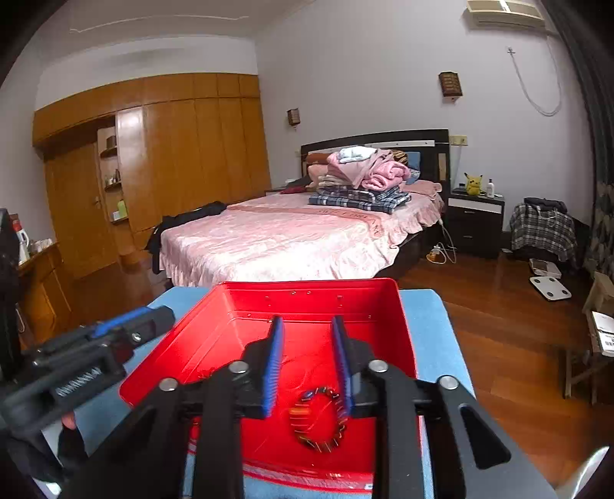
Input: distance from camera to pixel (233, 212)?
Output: I'd estimate 1735 mm.
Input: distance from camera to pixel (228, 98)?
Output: I'd estimate 2832 mm.
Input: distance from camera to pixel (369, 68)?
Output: I'd estimate 1865 mm.
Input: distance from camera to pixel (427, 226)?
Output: I'd estimate 1547 mm.
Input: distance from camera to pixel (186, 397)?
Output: I'd estimate 63 mm.
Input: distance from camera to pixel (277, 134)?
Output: I'd estimate 3267 mm.
